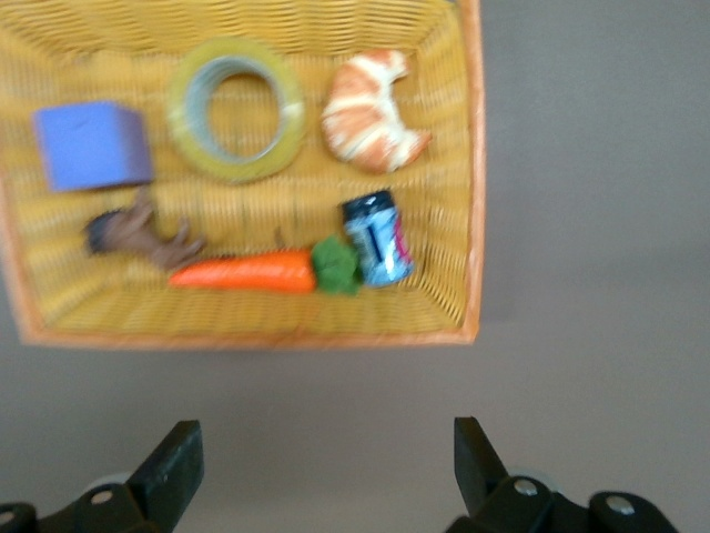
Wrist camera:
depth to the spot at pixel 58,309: 37.9 cm
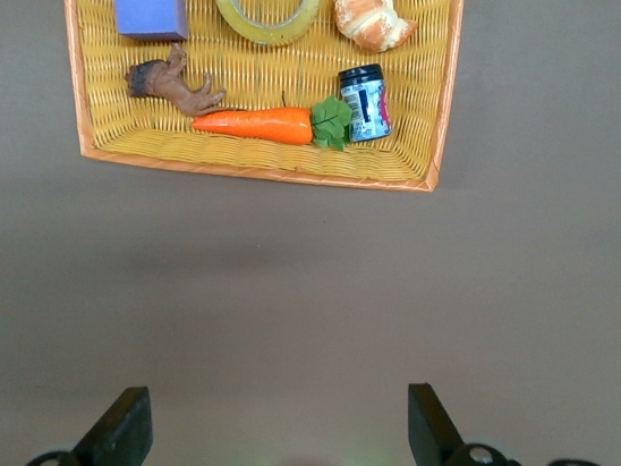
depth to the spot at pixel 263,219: 55.8 cm
